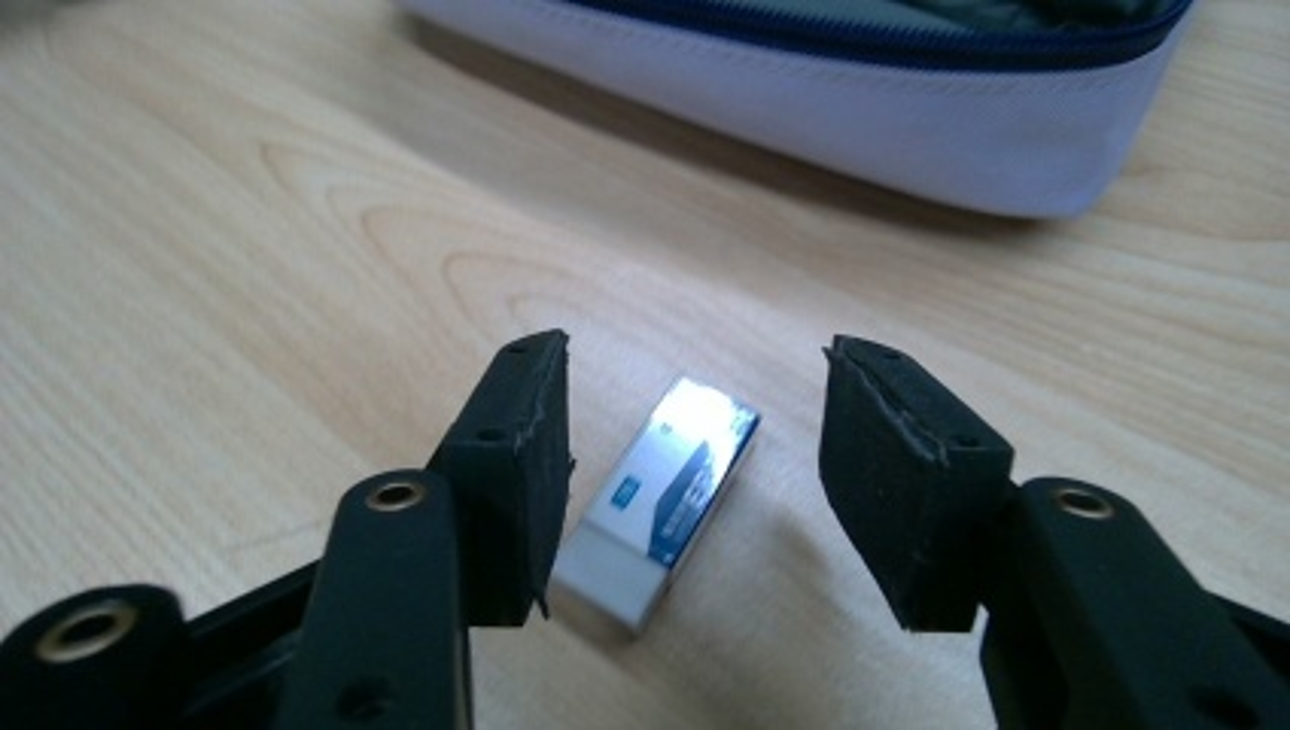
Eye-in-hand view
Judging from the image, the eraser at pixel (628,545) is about 0.042 m long.
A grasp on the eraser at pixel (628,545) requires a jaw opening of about 0.017 m.
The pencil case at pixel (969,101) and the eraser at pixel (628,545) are 0.101 m apart.
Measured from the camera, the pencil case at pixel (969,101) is 0.122 m away.
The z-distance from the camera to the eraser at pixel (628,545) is 0.106 m.
